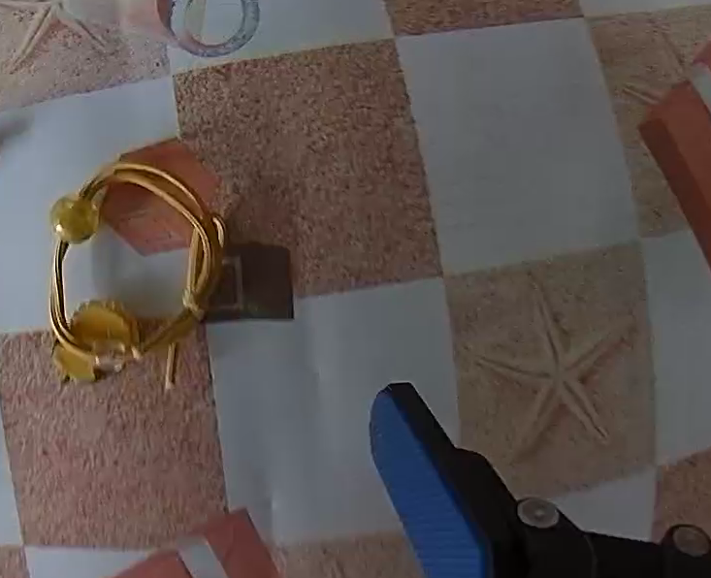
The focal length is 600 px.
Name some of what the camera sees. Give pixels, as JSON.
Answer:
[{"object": "yellow hair tie", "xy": [136, 269]}]

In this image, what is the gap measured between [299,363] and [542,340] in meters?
0.067

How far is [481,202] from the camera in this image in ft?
0.523

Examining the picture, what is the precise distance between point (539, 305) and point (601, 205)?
0.034 meters

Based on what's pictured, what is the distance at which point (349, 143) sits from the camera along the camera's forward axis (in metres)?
0.157

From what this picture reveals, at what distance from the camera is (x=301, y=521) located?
155 mm

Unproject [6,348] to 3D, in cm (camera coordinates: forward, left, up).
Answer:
(14.9, 9.8, -1.9)

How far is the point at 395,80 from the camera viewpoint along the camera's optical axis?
158 mm

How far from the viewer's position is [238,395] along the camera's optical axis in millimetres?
154

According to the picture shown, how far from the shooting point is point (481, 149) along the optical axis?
0.160 meters

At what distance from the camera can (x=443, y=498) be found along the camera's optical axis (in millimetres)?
88

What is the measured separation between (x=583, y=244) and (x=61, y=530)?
0.169 metres

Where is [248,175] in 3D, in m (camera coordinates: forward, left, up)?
(0.155, 0.028, 0.030)

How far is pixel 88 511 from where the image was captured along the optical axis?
5.91 inches

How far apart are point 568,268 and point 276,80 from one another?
0.315ft
